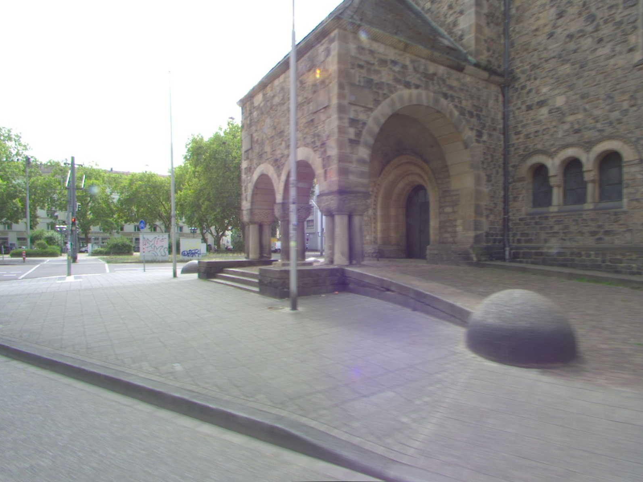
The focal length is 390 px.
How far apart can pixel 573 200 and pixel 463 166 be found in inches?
138

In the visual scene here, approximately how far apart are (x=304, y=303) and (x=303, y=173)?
5.24m

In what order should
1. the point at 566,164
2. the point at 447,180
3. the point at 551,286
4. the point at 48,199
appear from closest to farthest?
1. the point at 551,286
2. the point at 566,164
3. the point at 447,180
4. the point at 48,199

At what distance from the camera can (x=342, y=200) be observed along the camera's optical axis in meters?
10.0

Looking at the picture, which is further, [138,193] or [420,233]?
[138,193]

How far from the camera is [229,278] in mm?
13112

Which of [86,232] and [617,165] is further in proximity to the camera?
[86,232]

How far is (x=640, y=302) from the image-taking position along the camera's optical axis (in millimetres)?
7303

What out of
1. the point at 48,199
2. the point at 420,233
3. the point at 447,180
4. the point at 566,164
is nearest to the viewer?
the point at 566,164

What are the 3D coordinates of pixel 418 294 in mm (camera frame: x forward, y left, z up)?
(7264, -1808, -955)

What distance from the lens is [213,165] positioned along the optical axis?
57086mm

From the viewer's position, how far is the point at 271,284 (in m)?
9.43

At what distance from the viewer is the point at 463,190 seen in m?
13.2

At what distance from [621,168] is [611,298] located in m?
5.33

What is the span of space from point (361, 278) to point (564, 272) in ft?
18.2

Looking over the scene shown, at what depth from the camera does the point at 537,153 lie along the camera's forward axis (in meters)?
12.7

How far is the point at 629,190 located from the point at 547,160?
256 centimetres

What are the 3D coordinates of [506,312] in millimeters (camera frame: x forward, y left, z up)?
(4545, -2184, -807)

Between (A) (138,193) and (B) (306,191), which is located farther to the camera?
(A) (138,193)

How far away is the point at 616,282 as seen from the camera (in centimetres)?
894

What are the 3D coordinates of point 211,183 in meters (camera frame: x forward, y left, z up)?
(59.51, 16.28, 8.19)

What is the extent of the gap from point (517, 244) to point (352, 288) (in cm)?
713

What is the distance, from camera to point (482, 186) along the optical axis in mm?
12966
